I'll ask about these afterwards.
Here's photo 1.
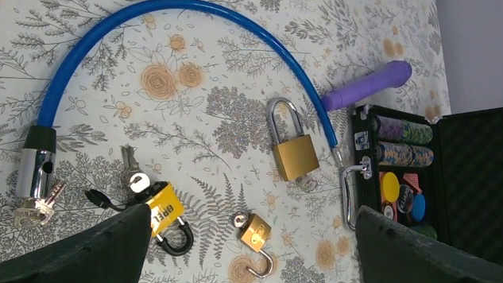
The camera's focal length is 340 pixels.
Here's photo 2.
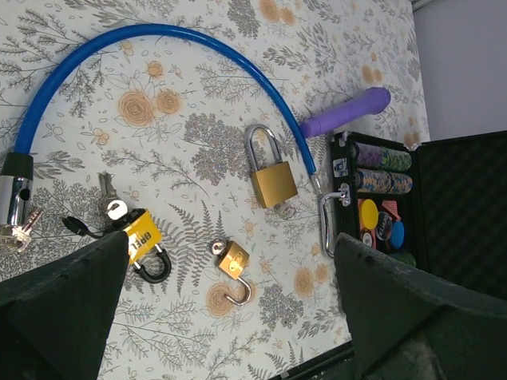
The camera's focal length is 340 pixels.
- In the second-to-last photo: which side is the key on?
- left
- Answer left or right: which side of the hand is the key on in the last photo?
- left
